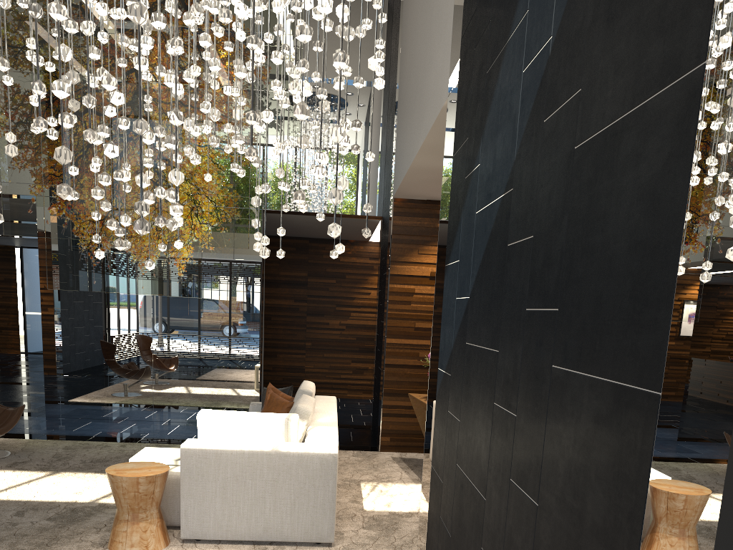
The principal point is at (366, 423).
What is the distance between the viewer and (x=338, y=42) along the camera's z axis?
7.56 metres

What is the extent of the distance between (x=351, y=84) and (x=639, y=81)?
7.33m

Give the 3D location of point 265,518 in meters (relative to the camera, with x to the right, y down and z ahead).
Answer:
(-0.68, 0.64, 4.12)

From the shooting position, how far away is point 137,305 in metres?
7.99

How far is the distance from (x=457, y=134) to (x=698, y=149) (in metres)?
2.36

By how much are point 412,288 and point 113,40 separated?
414 cm

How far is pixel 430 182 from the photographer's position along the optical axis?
576 cm

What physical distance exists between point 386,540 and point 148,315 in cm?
521

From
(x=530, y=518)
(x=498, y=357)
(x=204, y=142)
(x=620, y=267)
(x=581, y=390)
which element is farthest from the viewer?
(x=204, y=142)

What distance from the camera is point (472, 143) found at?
9.12ft

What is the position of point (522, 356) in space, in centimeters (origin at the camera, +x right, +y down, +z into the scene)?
(49, -21, 195)

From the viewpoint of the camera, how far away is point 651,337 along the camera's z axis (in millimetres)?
1165

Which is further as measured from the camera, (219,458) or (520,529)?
(219,458)

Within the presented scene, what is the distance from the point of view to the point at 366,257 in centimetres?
1088

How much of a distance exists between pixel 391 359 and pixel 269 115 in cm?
476

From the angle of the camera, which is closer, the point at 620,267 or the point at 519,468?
the point at 620,267

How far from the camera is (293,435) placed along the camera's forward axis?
427 centimetres

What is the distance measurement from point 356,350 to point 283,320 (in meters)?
1.41

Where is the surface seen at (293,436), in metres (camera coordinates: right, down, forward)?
(-0.51, 0.09, 4.27)

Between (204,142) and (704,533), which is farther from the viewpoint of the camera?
(204,142)

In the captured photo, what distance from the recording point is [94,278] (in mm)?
7024

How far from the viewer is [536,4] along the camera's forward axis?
1.94 metres

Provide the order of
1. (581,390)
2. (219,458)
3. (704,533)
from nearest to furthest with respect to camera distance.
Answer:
1. (704,533)
2. (581,390)
3. (219,458)
